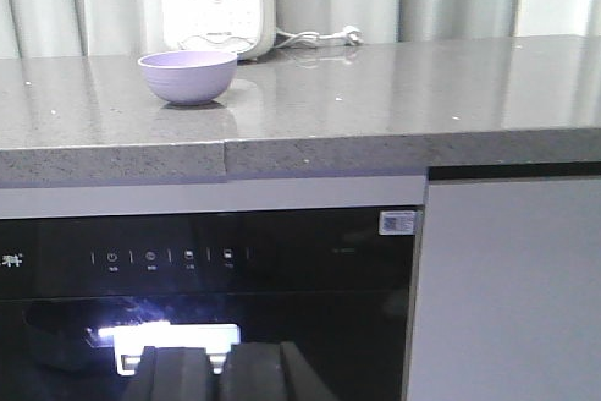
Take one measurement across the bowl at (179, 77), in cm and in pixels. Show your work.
Physical size ≈ 11.5 cm
Edges: (144, 77), (232, 77)
Apparent size = 232 − 144 = 88 px
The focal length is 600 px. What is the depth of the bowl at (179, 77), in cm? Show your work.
Distance = focal length × physical size / apparent size = 600 × 11.5 / 88 = 78.4 cm
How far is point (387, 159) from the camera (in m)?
0.668
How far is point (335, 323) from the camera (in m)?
0.770
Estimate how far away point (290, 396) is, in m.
0.097
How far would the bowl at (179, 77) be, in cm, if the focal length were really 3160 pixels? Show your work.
Distance = focal length × physical size / apparent size = 3160 × 11.5 / 88 = 413.0 cm
